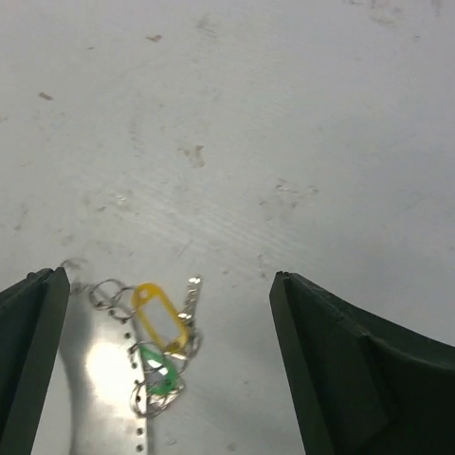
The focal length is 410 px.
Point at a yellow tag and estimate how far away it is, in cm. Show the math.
Pixel: (147, 291)
Endpoints: (138, 286), (181, 351)
Apparent span = sqrt((181 - 138)^2 + (351 - 286)^2) = 78 px
Real span: about 5.0 cm
Depth = focal length * real span / apparent span = 410 * 5.0 / 78 = 26.3 cm
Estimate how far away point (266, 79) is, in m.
0.286
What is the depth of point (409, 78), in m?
0.270
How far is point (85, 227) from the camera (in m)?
0.289
